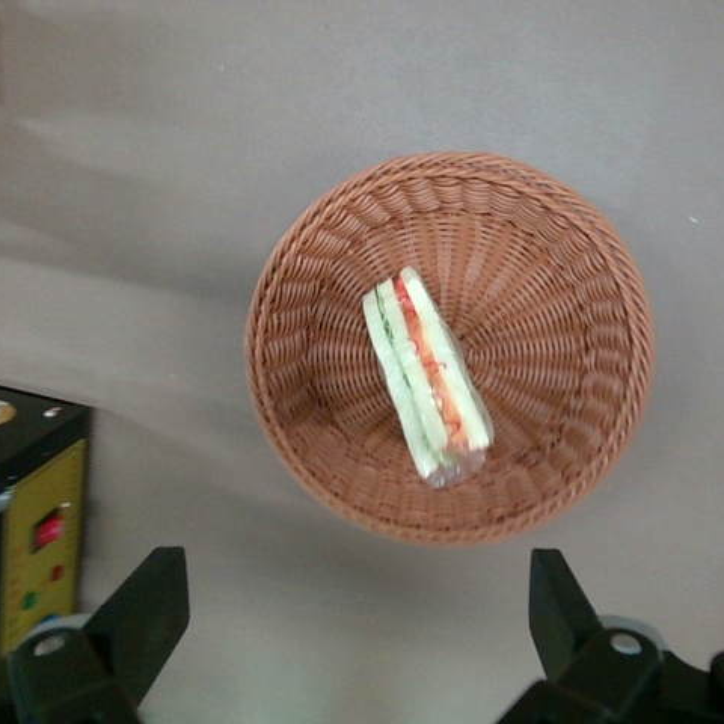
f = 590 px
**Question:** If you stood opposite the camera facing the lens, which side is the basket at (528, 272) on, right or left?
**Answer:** Left

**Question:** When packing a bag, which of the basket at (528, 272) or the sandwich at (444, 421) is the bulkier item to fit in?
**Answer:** The basket

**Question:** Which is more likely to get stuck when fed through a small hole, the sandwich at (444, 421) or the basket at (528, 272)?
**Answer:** The basket

